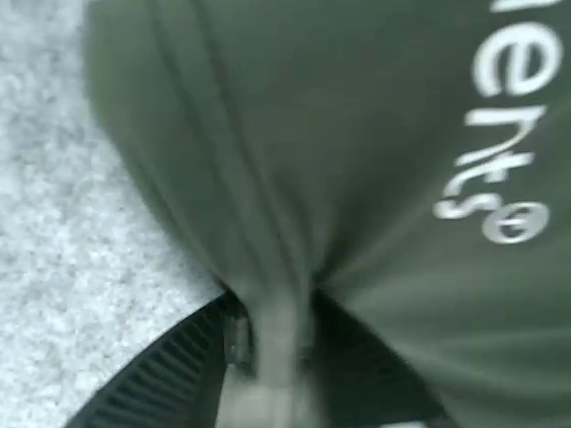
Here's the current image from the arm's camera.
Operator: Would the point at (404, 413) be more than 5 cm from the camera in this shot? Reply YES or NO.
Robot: YES.
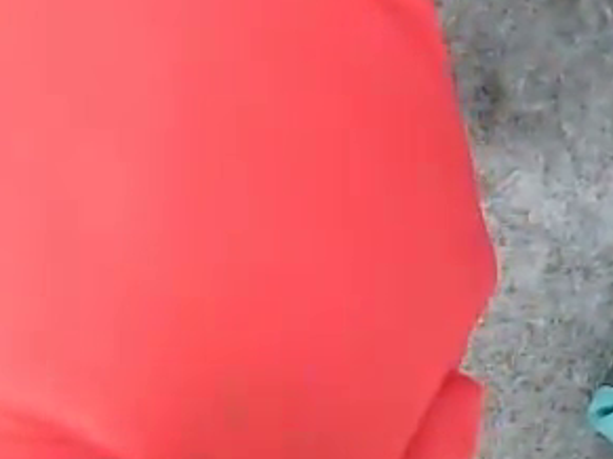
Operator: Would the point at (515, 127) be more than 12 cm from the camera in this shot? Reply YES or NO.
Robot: YES.
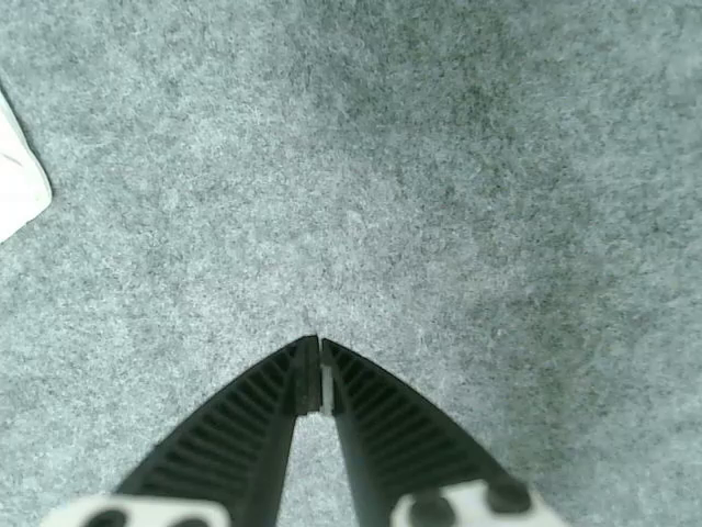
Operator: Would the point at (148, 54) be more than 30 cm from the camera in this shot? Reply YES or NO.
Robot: NO.
